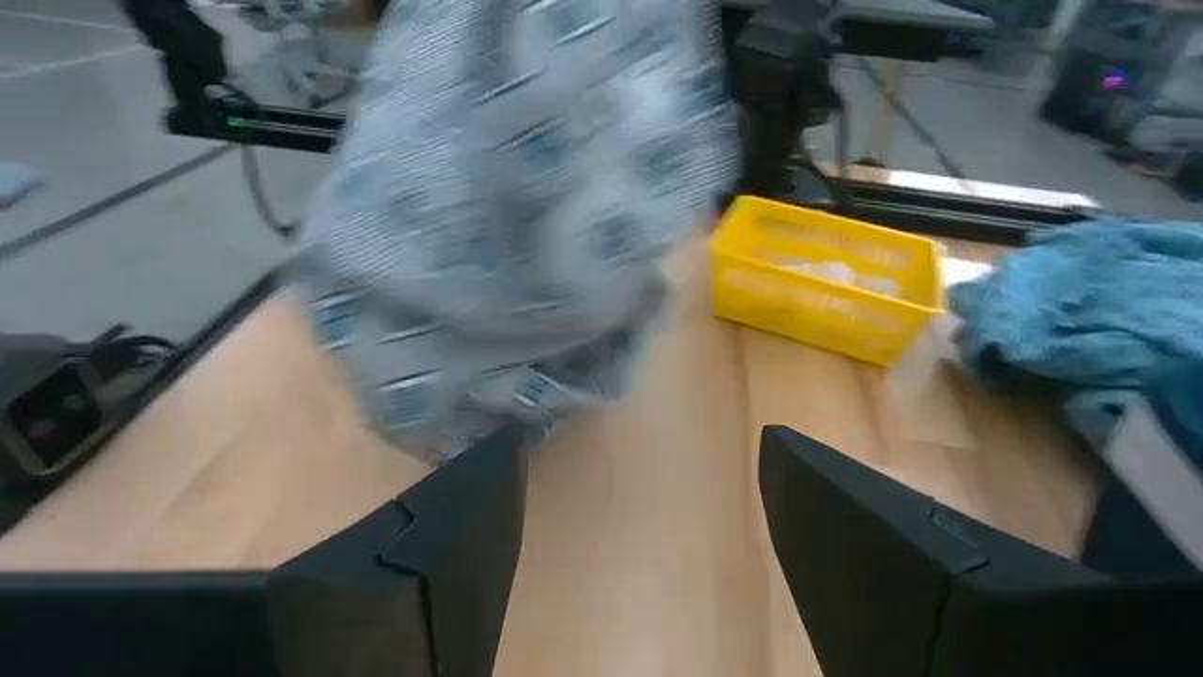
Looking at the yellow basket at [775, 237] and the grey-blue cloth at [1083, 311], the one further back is the yellow basket.
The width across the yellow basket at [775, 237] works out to fifteen centimetres.
